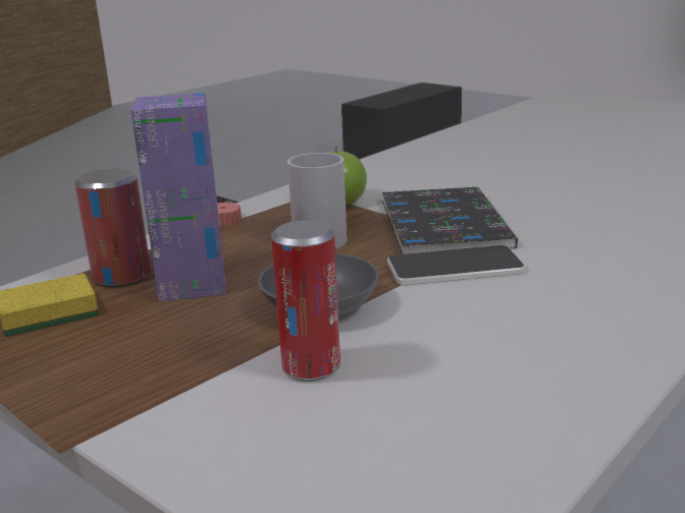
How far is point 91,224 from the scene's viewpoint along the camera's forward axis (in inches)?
33.81

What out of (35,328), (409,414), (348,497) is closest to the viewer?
(348,497)

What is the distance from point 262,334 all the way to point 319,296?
0.137 metres

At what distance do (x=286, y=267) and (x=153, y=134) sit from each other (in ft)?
0.770

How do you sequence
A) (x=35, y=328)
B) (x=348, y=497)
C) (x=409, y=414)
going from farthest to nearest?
(x=35, y=328), (x=409, y=414), (x=348, y=497)

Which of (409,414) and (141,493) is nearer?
(141,493)

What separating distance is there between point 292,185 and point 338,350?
1.018ft

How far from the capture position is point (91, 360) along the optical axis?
0.737 metres

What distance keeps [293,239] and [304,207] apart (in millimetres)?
311

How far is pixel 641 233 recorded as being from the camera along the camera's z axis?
97.4cm

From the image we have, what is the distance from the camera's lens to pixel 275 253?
0.650m

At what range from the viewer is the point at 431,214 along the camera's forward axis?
1029 millimetres

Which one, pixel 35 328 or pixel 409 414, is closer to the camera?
pixel 409 414

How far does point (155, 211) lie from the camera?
81.0 cm

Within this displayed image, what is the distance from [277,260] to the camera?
650mm

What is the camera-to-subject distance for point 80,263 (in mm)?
960

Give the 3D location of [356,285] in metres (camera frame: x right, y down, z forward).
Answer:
(0.015, 0.031, 0.838)

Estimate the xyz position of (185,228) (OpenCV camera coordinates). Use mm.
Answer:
(-164, -29, 822)

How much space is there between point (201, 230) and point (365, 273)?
0.586 feet

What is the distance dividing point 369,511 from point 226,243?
53.1 centimetres

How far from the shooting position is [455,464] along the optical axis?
0.572 metres

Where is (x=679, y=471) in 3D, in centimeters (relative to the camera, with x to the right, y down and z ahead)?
(76.5, 49.0, 175.5)
